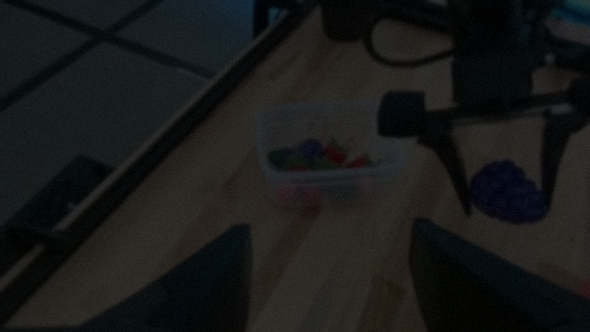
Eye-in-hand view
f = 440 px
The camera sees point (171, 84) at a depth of 203.5 centimeters.
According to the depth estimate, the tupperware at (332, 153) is 60.0 centimeters from the camera.
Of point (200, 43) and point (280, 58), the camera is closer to point (280, 58).
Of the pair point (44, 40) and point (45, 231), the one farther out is point (44, 40).
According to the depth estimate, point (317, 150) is 60.3 centimeters from the camera.
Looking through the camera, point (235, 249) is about 8.8 centimeters away.
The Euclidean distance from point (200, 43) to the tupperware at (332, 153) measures 187.6 centimeters.
